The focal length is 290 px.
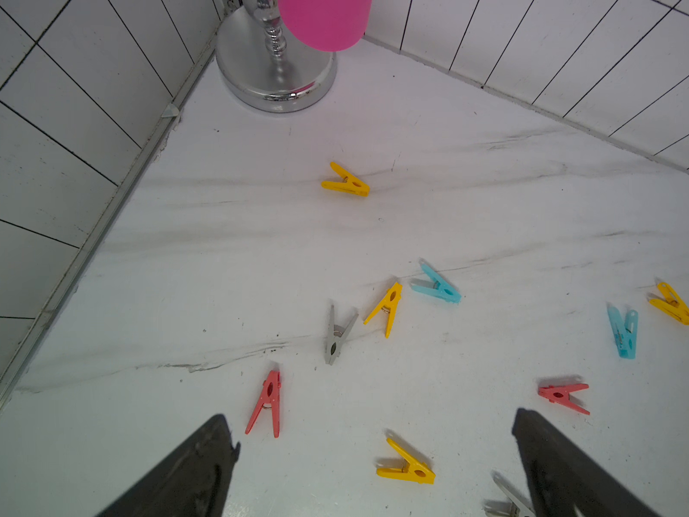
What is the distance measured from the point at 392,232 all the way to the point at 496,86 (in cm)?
27.4

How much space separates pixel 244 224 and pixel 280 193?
0.05 m

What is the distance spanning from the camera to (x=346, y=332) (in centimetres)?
30.7

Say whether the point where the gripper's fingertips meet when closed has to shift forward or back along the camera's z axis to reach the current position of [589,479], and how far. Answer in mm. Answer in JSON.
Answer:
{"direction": "back", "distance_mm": 35}

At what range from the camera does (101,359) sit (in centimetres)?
29.3

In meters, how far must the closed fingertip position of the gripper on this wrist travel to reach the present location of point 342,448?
0.23

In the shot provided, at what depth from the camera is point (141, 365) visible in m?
0.29

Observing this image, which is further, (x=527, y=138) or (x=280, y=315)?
(x=527, y=138)

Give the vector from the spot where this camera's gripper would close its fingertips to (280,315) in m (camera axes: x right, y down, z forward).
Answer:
(-0.073, 0.006, 0.217)

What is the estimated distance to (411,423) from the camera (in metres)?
0.29

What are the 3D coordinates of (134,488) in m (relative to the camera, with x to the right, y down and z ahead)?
(-0.046, 0.047, 0.067)

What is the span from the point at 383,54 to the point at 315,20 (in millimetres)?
188

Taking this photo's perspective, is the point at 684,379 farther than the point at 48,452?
Yes

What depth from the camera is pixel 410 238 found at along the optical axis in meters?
0.34

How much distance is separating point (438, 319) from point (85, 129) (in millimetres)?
419

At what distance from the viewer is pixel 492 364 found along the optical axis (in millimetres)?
312

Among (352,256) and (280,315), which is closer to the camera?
(280,315)

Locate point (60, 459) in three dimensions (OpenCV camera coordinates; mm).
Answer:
(-249, 166, 273)

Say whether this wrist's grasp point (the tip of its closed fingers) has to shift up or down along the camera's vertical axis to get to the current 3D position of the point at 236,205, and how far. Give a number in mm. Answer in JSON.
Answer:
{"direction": "up", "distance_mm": 107}

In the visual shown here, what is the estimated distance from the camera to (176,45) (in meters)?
0.39

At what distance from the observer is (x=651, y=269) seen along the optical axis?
0.35 m

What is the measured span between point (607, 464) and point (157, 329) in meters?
0.49

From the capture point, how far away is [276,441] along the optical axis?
284 millimetres

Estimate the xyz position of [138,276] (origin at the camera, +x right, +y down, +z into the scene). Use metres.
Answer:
(-0.211, 0.018, 0.314)

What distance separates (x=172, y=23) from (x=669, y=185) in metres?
0.70
